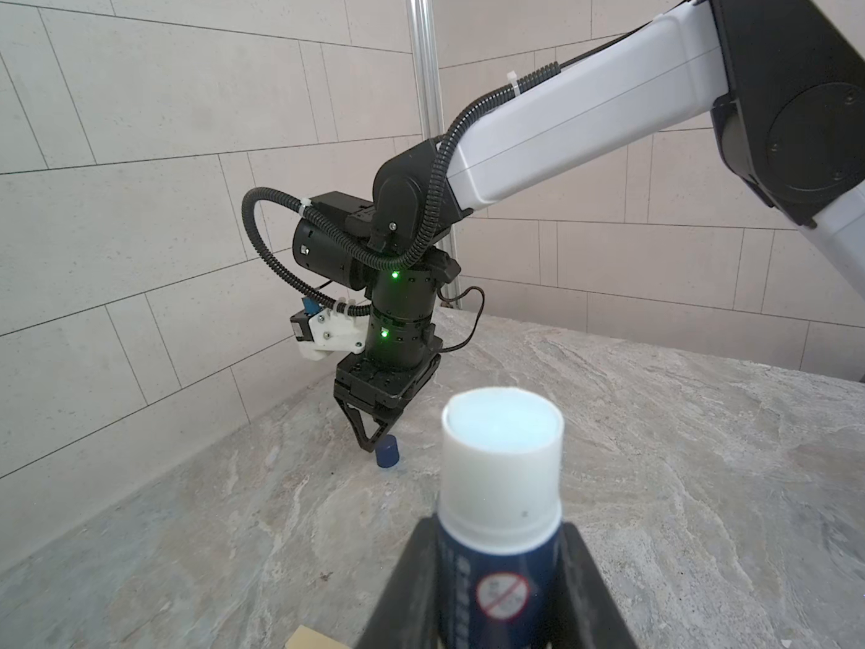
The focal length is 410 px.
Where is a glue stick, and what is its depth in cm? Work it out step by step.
Pixel: (502, 425)
Edge pixels: (437, 517), (560, 519)
Size in pixels = sqrt((560 - 437)^2 + (519 - 517)^2) = 123 px
Real size ≈ 2.3 cm
Depth = focal length * real size / size in pixels = 410 * 2.3 / 123 = 7.7 cm
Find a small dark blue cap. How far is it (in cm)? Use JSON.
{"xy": [386, 461], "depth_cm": 46.8}
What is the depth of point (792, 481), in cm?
40.7
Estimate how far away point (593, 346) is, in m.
0.68
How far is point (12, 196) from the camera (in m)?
0.39
